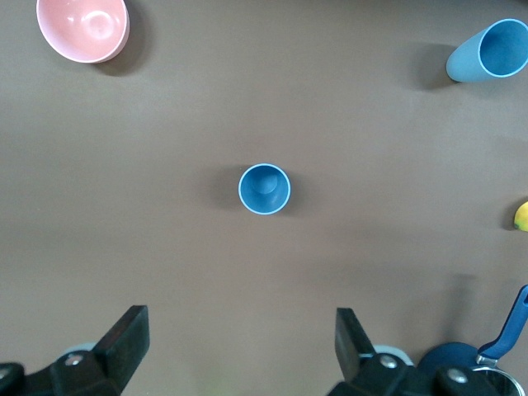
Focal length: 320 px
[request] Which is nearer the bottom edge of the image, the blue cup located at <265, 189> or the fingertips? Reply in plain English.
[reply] The fingertips are closer to the bottom edge than the blue cup located at <265, 189>.
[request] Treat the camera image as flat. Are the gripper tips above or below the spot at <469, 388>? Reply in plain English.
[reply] In the camera image, the gripper tips are above the spot at <469, 388>.
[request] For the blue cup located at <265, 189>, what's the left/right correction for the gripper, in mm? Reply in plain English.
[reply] The left/right gap between the gripper fingers and the blue cup located at <265, 189> measures 13mm to the right.
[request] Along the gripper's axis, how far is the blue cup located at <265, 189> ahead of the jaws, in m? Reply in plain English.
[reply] The approach-axis offset between the TCP and the blue cup located at <265, 189> is 0.433m.
